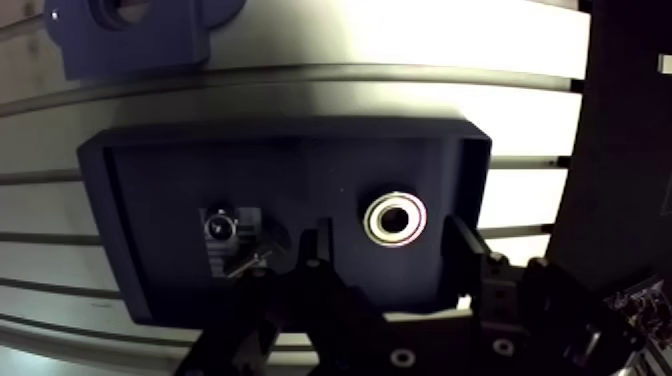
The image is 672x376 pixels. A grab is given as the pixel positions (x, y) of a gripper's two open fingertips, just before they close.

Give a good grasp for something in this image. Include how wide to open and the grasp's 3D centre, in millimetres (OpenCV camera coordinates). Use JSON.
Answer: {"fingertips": [[189, 203], [255, 231]], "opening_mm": 41, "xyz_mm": [-56, 15, 213]}

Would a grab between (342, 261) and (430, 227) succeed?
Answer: No

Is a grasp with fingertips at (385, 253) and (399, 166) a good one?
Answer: Yes

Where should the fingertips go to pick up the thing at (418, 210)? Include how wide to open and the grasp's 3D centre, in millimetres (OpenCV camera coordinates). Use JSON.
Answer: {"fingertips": [[346, 229], [439, 194]], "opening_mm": 56, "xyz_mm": [40, 12, 213]}

